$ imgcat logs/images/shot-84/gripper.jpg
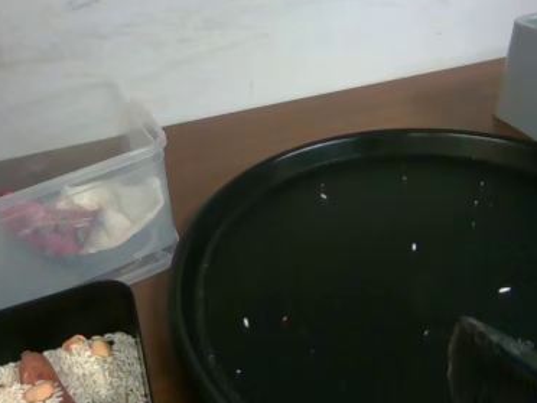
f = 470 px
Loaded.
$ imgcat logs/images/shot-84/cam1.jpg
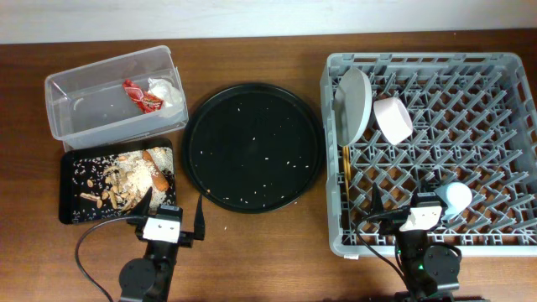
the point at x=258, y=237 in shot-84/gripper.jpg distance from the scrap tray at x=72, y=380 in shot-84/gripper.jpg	17.4cm
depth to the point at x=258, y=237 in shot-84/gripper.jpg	38.8cm
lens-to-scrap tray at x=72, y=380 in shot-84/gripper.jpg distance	28.4cm
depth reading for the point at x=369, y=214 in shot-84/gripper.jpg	39.9cm
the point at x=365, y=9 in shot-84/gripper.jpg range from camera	60.0cm
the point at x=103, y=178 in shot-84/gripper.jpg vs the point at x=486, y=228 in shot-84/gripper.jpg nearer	the point at x=103, y=178 in shot-84/gripper.jpg
